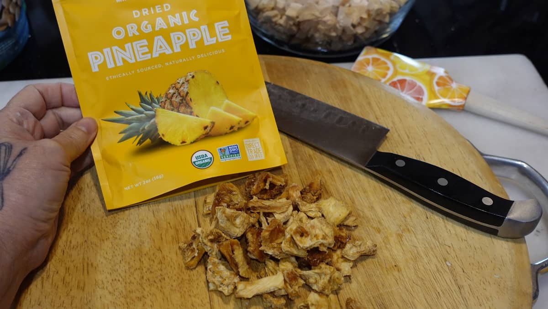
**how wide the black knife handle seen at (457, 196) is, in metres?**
About 0.028m.

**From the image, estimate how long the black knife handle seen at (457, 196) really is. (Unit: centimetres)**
About 13.0cm.

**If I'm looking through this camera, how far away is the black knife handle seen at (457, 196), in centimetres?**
About 47.1cm.

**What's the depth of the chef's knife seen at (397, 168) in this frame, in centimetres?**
About 49.0cm.

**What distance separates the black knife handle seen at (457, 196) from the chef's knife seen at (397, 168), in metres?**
About 0.049m.

